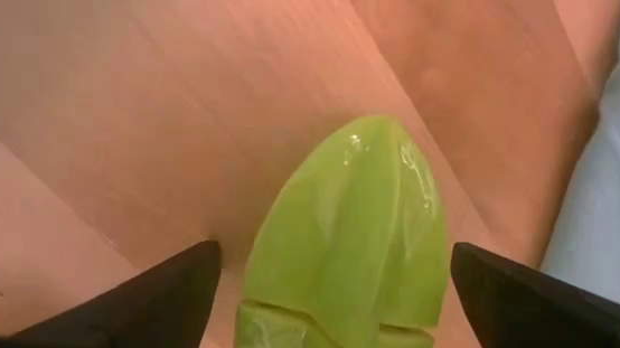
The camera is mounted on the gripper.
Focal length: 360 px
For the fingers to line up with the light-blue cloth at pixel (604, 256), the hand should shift 0.091 meters right.
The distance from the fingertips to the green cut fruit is 0.028 meters.
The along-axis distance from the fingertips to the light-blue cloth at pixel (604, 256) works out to 0.012 meters.
